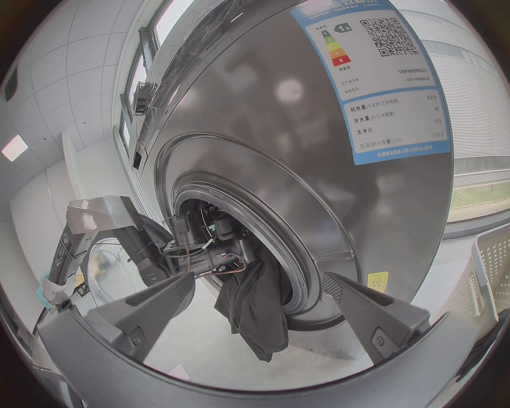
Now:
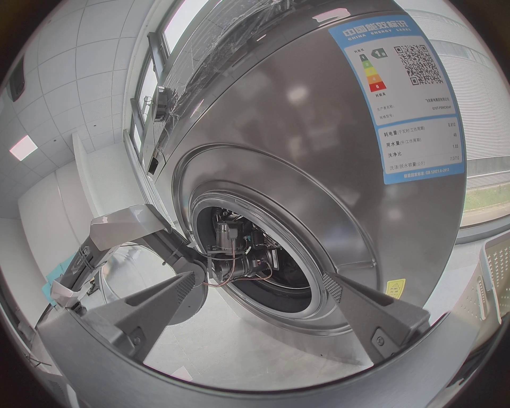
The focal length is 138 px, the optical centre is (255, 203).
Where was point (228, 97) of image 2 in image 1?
[202, 87]
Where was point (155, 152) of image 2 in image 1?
[137, 146]
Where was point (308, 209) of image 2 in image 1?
[281, 198]
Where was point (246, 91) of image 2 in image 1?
[218, 79]
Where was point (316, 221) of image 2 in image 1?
[290, 210]
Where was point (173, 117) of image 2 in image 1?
[152, 110]
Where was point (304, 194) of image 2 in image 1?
[276, 182]
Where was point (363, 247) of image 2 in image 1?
[340, 238]
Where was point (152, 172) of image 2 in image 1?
[137, 167]
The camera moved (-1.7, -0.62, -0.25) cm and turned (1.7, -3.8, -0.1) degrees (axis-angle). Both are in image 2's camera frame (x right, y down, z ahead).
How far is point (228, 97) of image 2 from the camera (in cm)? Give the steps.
Same point in image 1: (202, 87)
Lens distortion: too large to triangulate
Estimated depth ≈ 10.6 cm
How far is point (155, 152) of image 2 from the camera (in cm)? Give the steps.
Same point in image 1: (137, 146)
Lens distortion: too large to triangulate
Estimated depth ≈ 24.2 cm
